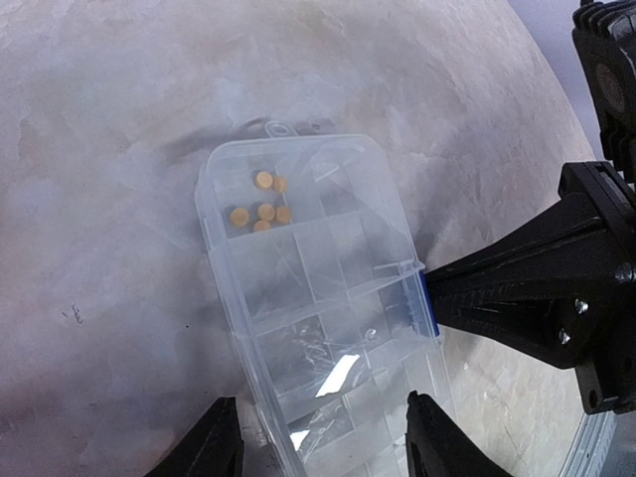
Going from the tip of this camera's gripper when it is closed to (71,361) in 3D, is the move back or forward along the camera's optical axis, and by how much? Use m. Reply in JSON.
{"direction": "back", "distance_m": 0.018}

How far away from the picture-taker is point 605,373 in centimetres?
8.7

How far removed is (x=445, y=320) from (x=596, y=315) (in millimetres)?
61

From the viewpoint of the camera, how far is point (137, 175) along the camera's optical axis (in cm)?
9.7

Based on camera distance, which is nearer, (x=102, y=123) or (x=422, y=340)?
(x=102, y=123)

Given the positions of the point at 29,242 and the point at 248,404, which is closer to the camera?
the point at 29,242

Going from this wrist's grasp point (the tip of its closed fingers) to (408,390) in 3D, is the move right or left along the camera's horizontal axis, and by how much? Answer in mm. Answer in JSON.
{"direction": "right", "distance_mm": 35}

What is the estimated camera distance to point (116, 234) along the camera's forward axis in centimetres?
9.1

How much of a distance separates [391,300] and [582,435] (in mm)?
283

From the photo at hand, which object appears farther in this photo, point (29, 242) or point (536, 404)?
point (536, 404)

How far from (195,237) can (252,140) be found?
4.0 cm

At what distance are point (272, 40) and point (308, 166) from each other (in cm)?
6.2

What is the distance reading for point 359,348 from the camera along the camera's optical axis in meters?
0.12

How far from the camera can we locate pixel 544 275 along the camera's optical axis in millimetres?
100

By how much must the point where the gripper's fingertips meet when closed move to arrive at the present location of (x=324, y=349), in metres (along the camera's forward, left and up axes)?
(0.022, -0.001, 0.013)

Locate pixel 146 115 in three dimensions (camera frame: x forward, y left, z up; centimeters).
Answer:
(10.2, 5.7, 4.1)

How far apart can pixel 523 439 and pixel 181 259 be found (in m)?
0.22

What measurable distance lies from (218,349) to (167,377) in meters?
0.02

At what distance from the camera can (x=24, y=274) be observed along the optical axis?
0.07 metres

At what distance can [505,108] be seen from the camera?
0.23 m

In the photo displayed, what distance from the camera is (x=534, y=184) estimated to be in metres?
0.23

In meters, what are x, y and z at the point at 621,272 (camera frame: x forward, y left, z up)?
(0.083, -0.098, -0.011)

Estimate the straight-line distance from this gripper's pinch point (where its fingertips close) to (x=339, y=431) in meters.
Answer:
0.03

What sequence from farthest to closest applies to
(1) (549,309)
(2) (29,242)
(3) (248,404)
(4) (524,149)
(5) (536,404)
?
(4) (524,149), (5) (536,404), (1) (549,309), (3) (248,404), (2) (29,242)

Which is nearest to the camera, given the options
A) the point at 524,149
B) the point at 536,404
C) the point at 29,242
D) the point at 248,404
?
the point at 29,242

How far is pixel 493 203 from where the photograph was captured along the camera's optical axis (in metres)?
0.19

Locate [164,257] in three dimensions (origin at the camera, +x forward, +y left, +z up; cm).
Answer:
(9.7, 4.6, -0.6)
